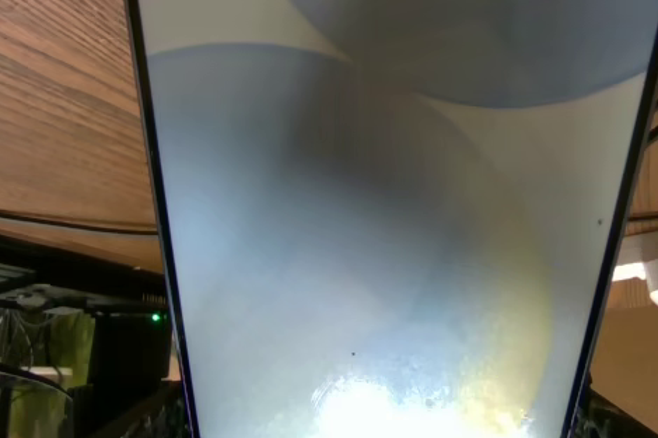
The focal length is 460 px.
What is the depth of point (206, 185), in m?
0.07
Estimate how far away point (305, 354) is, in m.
0.08
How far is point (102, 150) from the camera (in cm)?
21.4
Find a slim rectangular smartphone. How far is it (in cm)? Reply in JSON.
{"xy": [396, 133], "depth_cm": 6.8}
